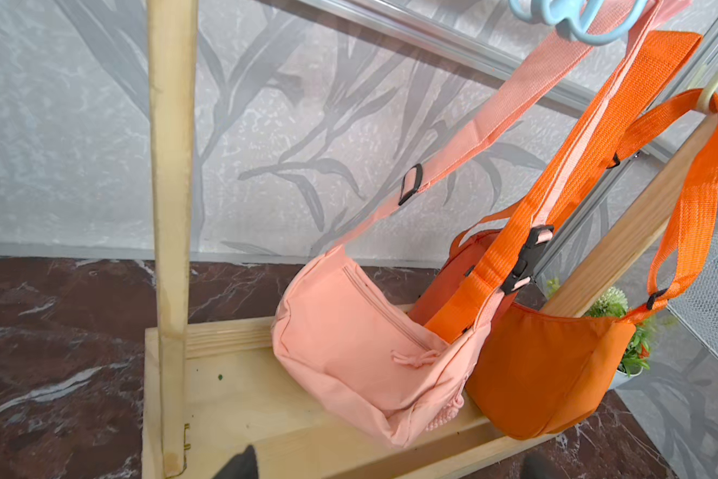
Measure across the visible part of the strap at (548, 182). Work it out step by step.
Real span ≈ 32.1 cm
Edges: (441, 337), (637, 55)
Span in pixels = sqrt((637 - 441)^2 + (337 - 55)^2) = 343 px
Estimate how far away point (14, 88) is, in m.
0.39
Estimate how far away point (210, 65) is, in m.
0.44
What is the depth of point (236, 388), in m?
0.45
